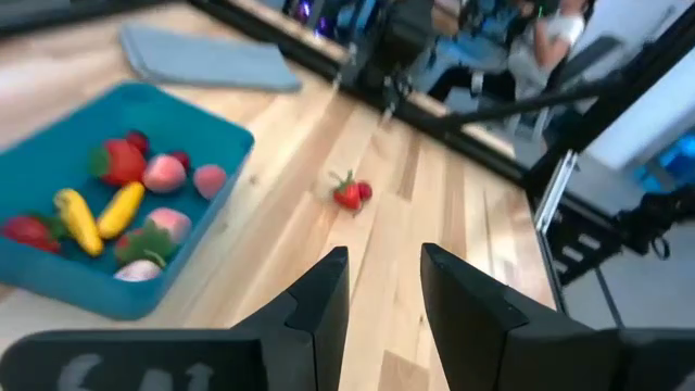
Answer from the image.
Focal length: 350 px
To move the view from the produce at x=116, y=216 over to the red berry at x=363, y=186, should the frame pan left or right?

right

Rotate this picture by 180°. Which side is the red berry on relative to the produce, left or right?

left

If the strawberry at x=119, y=164 were pushed sideways toward the image's middle, would it go left or right?

right

In an upside-down mirrored copy of this picture, flipped only top to bottom, which half holds the strawberry at x=119, y=164: left or right?

left

